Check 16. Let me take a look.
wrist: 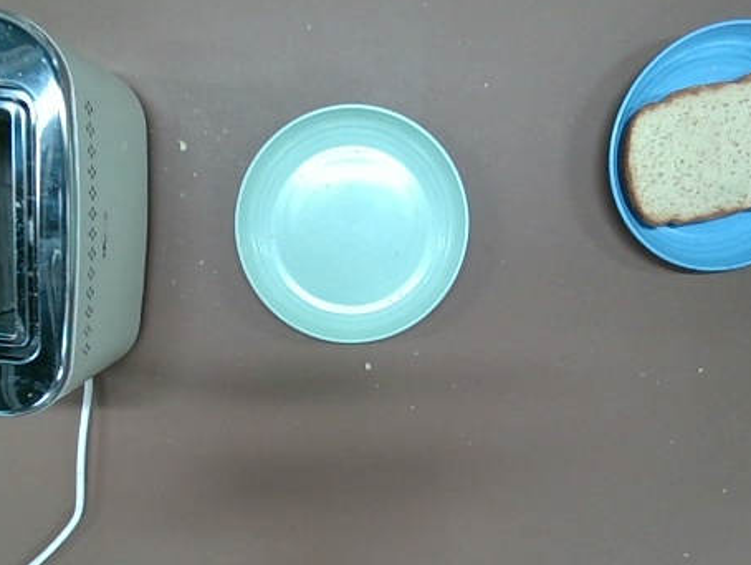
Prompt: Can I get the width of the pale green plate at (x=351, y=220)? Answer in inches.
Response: around 7.9 inches

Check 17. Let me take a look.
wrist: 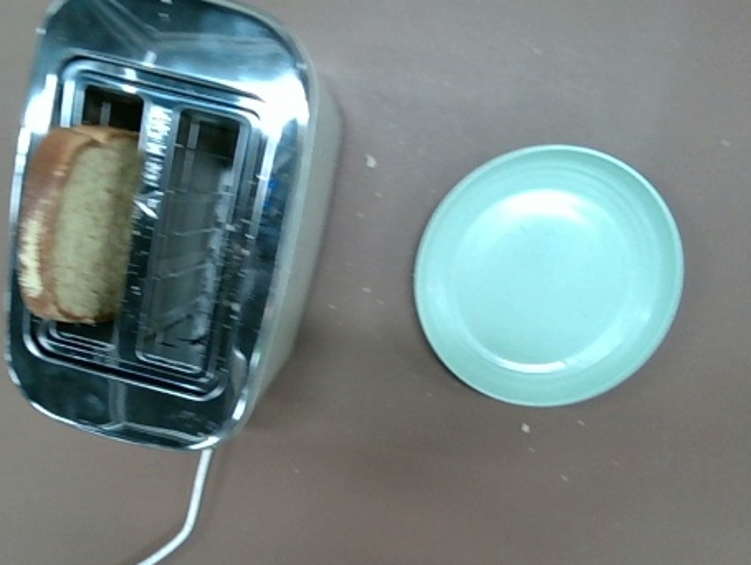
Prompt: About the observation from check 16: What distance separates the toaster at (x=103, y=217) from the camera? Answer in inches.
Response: around 17.5 inches

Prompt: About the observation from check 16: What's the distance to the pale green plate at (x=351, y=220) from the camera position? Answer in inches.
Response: around 22.2 inches

